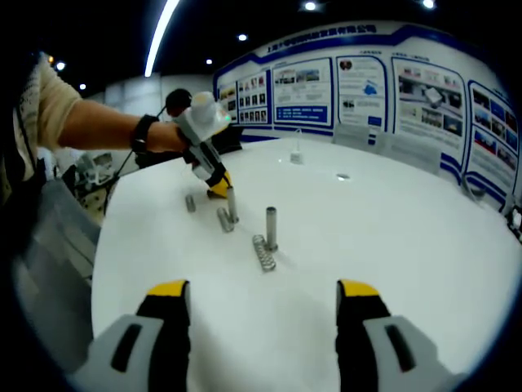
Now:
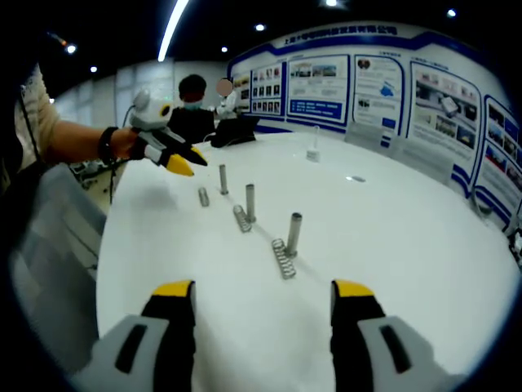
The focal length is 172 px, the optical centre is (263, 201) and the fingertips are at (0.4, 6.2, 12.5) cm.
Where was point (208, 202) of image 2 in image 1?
[194, 208]
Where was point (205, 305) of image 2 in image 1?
[200, 305]
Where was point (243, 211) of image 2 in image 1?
[226, 212]
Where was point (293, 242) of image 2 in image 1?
[271, 235]
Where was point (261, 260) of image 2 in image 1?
[244, 257]
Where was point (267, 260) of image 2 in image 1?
[249, 257]
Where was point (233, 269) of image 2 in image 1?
[218, 267]
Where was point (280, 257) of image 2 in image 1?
[259, 252]
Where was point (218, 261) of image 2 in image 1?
[204, 260]
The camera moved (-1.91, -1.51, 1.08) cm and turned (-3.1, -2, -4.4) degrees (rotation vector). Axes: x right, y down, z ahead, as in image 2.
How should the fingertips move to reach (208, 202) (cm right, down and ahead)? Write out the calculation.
Match in image 1: (194, 208)
Lens distortion: small
Without the rotation = (194, 208) rotated by (3.1, 2, 4.4) degrees = (201, 194)
Shift in y = 194 − 202 = -8 px, too small to triangulate
Depth by eye ≈ 29.1 cm
Right of the camera ≈ -9.8 cm
Down from the camera ≈ 0.2 cm
Offset = (right, down, depth) − fingertips = (-9.8, 0.2, 29.1) − (0.4, 6.2, 12.5) = (-10.2, -6.0, 16.6) cm
Would closing now pinch that exact spot? no
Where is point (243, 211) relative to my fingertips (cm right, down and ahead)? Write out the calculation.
Match in image 1: (226, 212)
Lens distortion: too large to triangulate
Depth by eye ≈ 26.8 cm
Right of the camera = (x − centre x) × depth / focal length = (243 − 263) × 26.8 / 172 = -3.1 cm
Down from the camera = (y − centre y) × depth / focal length = (211 − 201) × 26.8 / 172 = 1.6 cm
Offset = (right, down, depth) − fingertips = (-3.1, 1.6, 26.8) − (0.4, 6.2, 12.5) = (-3.5, -4.6, 14.3) cm
Would closing now pinch that exact spot? no
